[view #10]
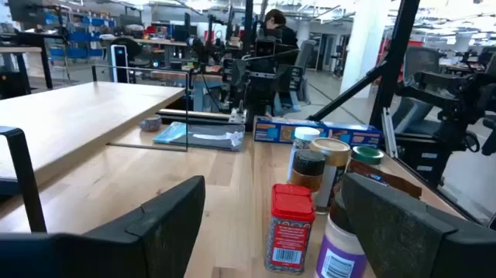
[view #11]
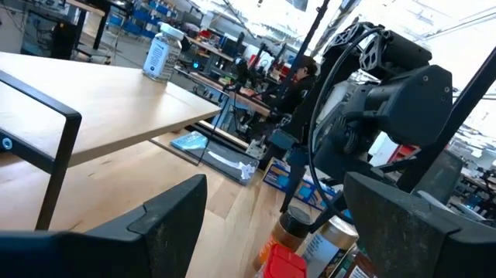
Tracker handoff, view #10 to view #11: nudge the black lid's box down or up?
Down
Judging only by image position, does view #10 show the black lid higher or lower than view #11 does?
Higher
